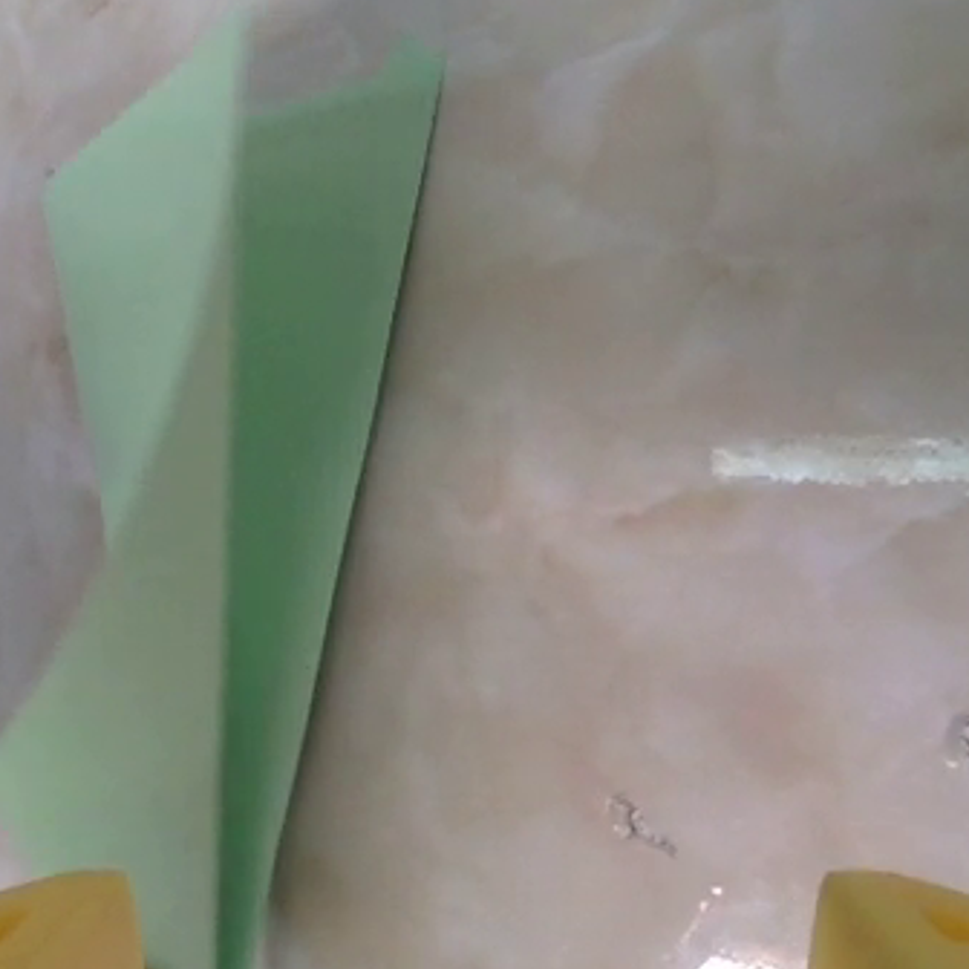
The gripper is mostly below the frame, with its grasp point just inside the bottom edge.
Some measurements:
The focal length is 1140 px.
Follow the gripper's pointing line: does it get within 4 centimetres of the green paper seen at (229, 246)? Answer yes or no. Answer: No.
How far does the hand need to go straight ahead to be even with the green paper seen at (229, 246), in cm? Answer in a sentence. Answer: The remaining forward travel before the fingers are even with the green paper seen at (229, 246) is 14.5 centimetres.
